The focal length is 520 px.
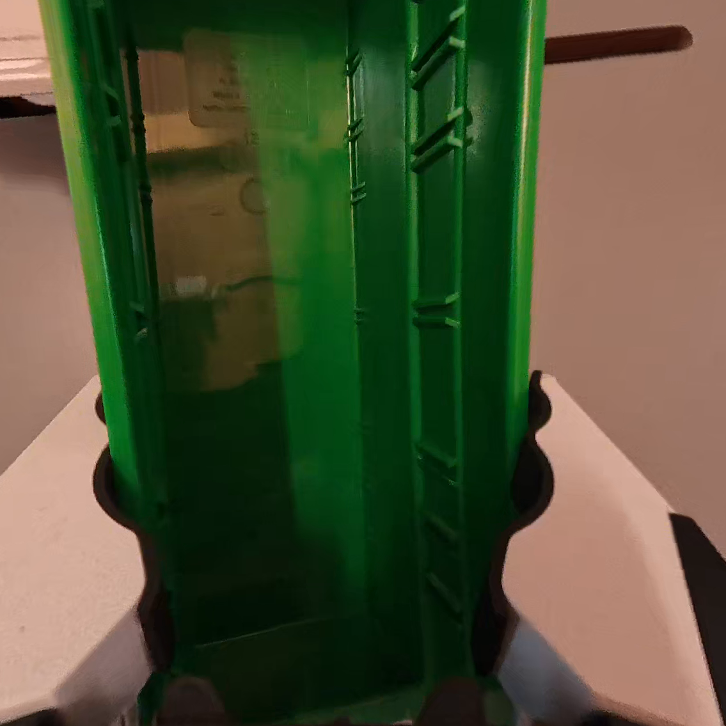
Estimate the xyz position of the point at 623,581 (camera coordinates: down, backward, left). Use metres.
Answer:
(0.031, -0.073, -0.036)

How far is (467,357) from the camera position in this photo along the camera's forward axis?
0.140m

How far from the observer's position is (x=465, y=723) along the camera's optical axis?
54mm

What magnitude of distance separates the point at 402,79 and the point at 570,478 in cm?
13.3

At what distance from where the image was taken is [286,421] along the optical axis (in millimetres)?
194

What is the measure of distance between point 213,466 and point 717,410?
0.422 meters

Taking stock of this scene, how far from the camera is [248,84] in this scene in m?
0.187

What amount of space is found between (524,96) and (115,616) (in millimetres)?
125

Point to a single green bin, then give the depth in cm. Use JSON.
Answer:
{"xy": [280, 226], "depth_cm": 19.2}

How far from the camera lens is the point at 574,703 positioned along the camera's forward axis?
2.36 inches

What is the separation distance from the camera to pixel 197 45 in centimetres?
18.2

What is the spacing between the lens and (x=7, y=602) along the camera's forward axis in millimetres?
62

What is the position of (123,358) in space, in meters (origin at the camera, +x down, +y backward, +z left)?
(0.000, -0.099, 0.048)

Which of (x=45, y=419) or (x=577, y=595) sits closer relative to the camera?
(x=577, y=595)

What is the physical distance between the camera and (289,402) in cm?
19.4

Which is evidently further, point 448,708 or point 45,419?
point 45,419

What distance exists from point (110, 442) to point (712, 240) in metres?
0.492
